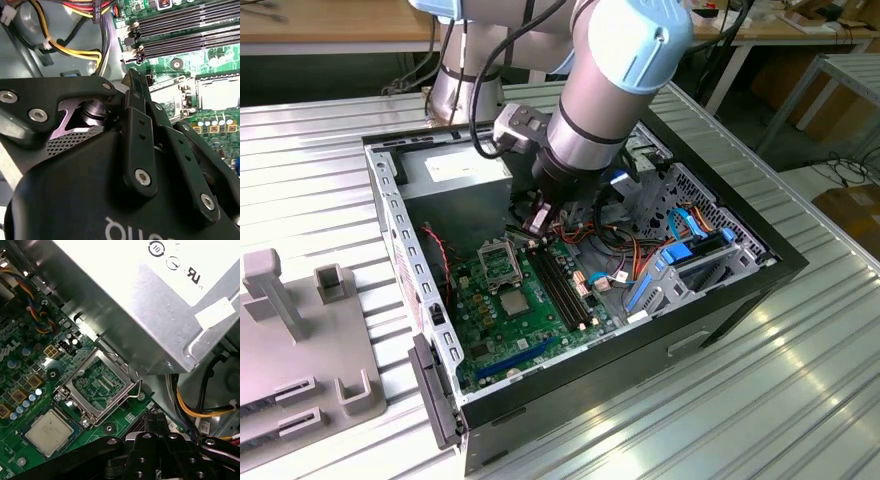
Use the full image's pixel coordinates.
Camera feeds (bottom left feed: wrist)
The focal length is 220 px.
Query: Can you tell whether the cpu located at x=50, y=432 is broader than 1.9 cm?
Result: Yes
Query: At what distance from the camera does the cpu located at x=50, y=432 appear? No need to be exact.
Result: 19 cm
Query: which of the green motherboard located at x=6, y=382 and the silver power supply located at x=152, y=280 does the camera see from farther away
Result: The green motherboard
